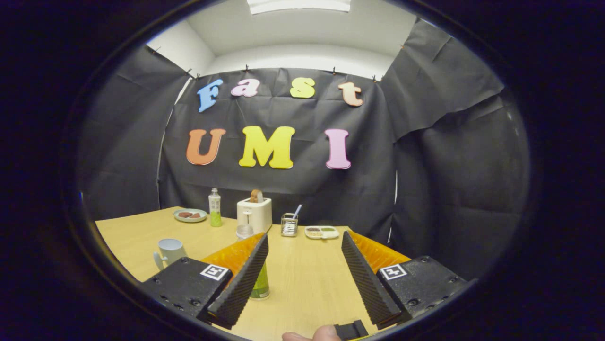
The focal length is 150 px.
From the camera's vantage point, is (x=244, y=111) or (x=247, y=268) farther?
(x=244, y=111)

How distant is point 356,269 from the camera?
88mm

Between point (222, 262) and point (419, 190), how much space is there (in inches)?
33.58

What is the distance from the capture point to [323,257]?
0.426 m

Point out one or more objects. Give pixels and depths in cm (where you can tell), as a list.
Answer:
- white toaster [254,213]: 59.5 cm
- plate [190,215]: 63.0 cm
- wooden table [302,279]: 29.8 cm
- divided dish [322,231]: 63.8 cm
- clear bottle [259,283]
- pale mug [169,250]

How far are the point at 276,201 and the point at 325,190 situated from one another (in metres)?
0.298

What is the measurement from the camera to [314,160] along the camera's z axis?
898 millimetres

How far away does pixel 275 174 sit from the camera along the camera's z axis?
88.4cm

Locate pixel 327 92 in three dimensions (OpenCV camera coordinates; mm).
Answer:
(154, -685, 960)

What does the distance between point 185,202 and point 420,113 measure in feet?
5.308

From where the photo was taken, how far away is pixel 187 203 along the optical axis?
2.703ft

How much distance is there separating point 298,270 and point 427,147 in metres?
0.792

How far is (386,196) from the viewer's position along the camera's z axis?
87.6 centimetres

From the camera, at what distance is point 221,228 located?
1.961 feet

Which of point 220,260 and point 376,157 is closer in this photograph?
point 220,260

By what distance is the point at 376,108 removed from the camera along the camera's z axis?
0.939 m

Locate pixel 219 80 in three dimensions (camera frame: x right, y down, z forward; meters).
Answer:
(-0.794, -0.967, 0.937)
